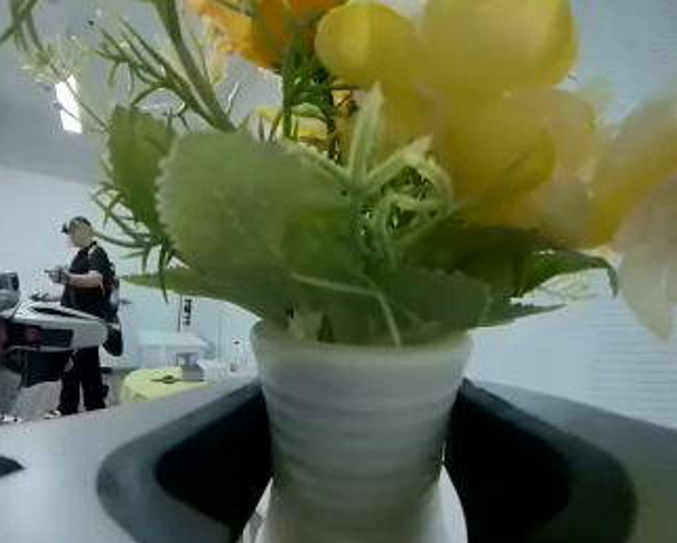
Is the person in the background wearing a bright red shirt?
No, it's black.
Which is closer: point (625, 13), the white vase at (346, 479)?
white vase at (346, 479)
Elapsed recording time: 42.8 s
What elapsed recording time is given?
42.8 s
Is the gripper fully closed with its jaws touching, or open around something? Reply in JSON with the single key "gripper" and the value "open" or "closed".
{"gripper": "open"}
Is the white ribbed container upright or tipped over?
Upright
camera to point (552, 346) distance pls
(in metres) Leave out the unit.
0.686
Now find how far the white vase at (346, 479) is from point (564, 378). (in metres) Leave out the unit.
0.814
